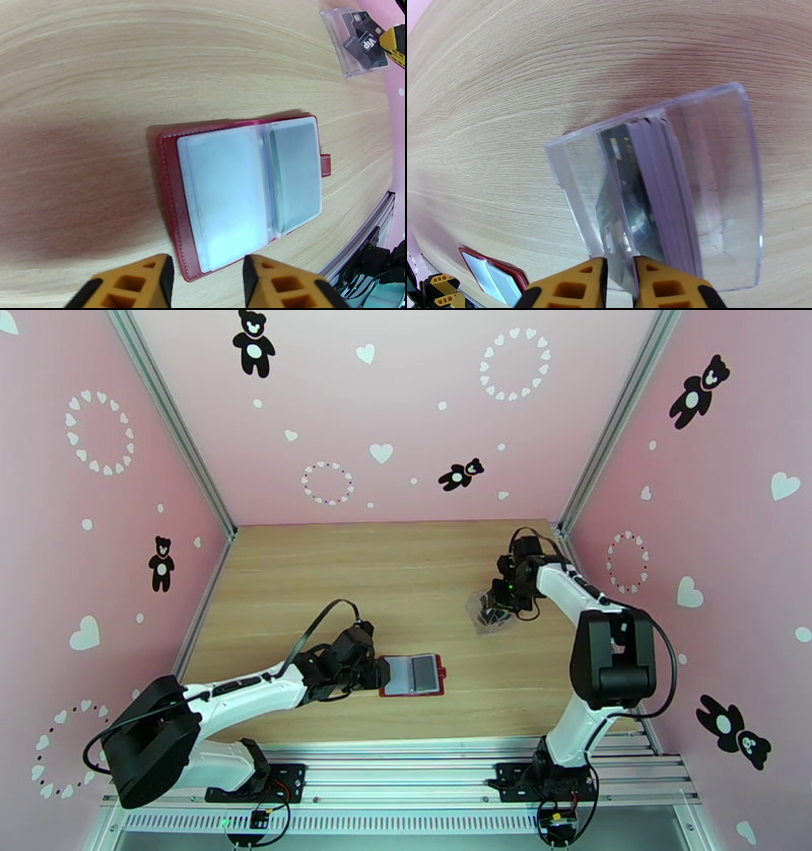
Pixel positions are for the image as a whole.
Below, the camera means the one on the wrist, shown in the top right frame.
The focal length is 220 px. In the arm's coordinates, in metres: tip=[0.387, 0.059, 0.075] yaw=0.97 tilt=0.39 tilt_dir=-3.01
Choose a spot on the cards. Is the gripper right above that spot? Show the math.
Cards: at (660, 191)
Spot straight below the gripper: (645, 208)
Error right in the image ≈ 0.013 m
Error up in the image ≈ 0.031 m
Image right, in the arm's axes = (cos(yaw), sin(yaw)) = (cos(0.97), sin(0.97)) = (0.565, 0.825)
Image up, in the arm's axes = (-sin(yaw), cos(yaw)) = (-0.825, 0.565)
Move = error right * image right + error up * image up = 0.013 * (0.565, 0.825) + 0.031 * (-0.825, 0.565) = (-0.018, 0.028) m
New position = tip + move = (0.387, 0.059) + (-0.018, 0.028) = (0.369, 0.087) m
Length of the move = sqrt((-0.018)^2 + 0.028^2) = 0.033 m
Lined up (within 0.02 m)? 0.033 >= 0.02, so no
